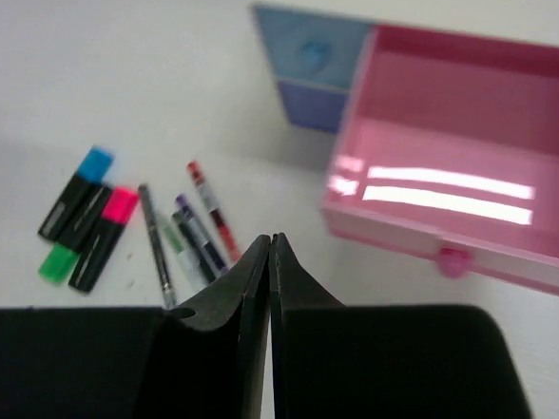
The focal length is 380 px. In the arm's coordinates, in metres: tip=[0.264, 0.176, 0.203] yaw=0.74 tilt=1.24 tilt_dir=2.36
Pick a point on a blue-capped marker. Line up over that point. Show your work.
Blue-capped marker: pixel (87, 177)
Where the gripper would land: (317, 293)
Offset right in the image ≈ -0.226 m
Offset up in the image ≈ 0.119 m
Image right, in the arm's axes = (cos(yaw), sin(yaw)) = (cos(0.74), sin(0.74)) = (0.738, 0.674)
Image up, in the arm's axes = (-sin(yaw), cos(yaw)) = (-0.674, 0.738)
Move = offset right × image right + offset up × image up = -0.226 × (0.738, 0.674) + 0.119 × (-0.674, 0.738) = (-0.247, -0.065) m
New position = tip + move = (0.264, 0.176) + (-0.247, -0.065) = (0.017, 0.111) m
Length of the move = √((-0.247)² + (-0.065)²) = 0.255 m
Lined up before moving (within 0.02 m)? 0.255 ≥ 0.02, so no
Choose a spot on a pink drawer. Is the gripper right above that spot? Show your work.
Pink drawer: pixel (459, 164)
Where the gripper would land: (317, 293)
Offset right in the image ≈ 0.107 m
Offset up in the image ≈ 0.071 m
Image right, in the arm's axes = (cos(yaw), sin(yaw)) = (cos(0.74), sin(0.74)) = (0.738, 0.674)
Image up, in the arm's axes = (-sin(yaw), cos(yaw)) = (-0.674, 0.738)
Move = offset right × image right + offset up × image up = 0.107 × (0.738, 0.674) + 0.071 × (-0.674, 0.738) = (0.031, 0.125) m
New position = tip + move = (0.264, 0.176) + (0.031, 0.125) = (0.295, 0.301) m
Length of the move = √(0.031² + 0.125²) = 0.129 m
Lined up (within 0.02 m)? 0.129 ≥ 0.02, so no
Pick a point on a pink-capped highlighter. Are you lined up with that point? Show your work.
Pink-capped highlighter: pixel (122, 204)
Where the gripper would land: (317, 293)
Offset right in the image ≈ -0.185 m
Offset up in the image ≈ 0.088 m
Image right, in the arm's axes = (cos(yaw), sin(yaw)) = (cos(0.74), sin(0.74)) = (0.738, 0.674)
Image up, in the arm's axes = (-sin(yaw), cos(yaw)) = (-0.674, 0.738)
Move = offset right × image right + offset up × image up = -0.185 × (0.738, 0.674) + 0.088 × (-0.674, 0.738) = (-0.196, -0.060) m
New position = tip + move = (0.264, 0.176) + (-0.196, -0.060) = (0.068, 0.116) m
Length of the move = √((-0.196)² + (-0.060)²) = 0.205 m
Lined up (within 0.02 m)? 0.205 ≥ 0.02, so no
